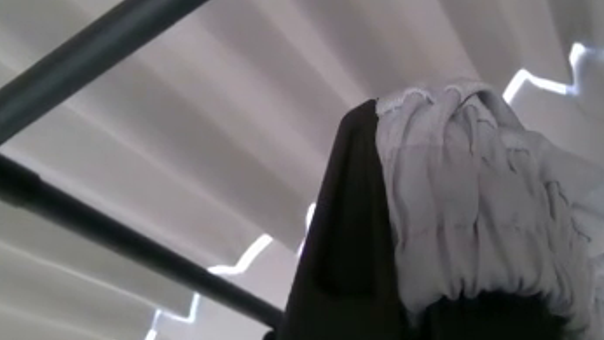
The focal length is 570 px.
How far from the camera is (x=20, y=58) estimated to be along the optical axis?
984 mm

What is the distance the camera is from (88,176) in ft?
4.133

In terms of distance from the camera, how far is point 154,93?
1.141m

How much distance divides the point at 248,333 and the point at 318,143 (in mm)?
565

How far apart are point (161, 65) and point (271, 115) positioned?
27.7 cm

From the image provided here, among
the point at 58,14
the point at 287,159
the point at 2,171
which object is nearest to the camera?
the point at 2,171

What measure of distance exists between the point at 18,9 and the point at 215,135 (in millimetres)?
481

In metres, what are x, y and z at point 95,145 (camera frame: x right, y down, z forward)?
(-0.416, -0.051, 1.176)

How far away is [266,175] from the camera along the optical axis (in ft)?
4.711

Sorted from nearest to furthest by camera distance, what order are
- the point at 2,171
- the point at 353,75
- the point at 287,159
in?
the point at 2,171 < the point at 353,75 < the point at 287,159

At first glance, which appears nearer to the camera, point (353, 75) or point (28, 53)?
point (28, 53)

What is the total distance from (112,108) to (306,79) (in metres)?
0.396

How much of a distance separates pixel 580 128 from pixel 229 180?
0.857 meters

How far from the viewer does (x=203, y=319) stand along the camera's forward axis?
5.472 ft

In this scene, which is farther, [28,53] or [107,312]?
[107,312]

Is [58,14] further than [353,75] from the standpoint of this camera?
No

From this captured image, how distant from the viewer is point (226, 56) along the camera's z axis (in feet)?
3.653

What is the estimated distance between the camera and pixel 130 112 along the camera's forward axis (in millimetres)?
1137

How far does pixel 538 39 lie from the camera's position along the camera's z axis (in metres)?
1.271

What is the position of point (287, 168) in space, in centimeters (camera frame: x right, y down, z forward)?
(-3.4, -0.6, 143.9)

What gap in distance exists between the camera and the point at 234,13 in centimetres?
104.2

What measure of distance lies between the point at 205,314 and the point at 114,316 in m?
0.250

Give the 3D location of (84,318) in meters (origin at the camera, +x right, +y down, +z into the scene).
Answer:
(-0.587, 0.402, 1.608)
